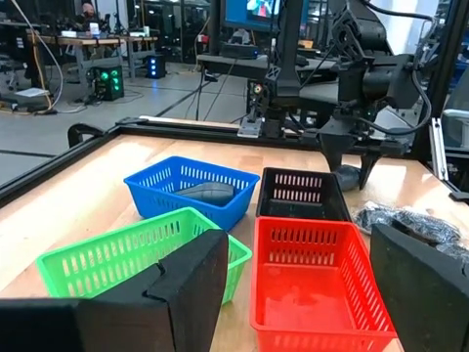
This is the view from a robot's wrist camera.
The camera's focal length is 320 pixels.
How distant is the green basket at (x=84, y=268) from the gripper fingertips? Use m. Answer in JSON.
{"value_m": 0.263}
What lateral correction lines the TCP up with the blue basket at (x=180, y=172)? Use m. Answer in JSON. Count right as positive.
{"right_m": -0.152}
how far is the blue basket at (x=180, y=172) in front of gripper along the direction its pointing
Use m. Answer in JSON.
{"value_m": 0.379}
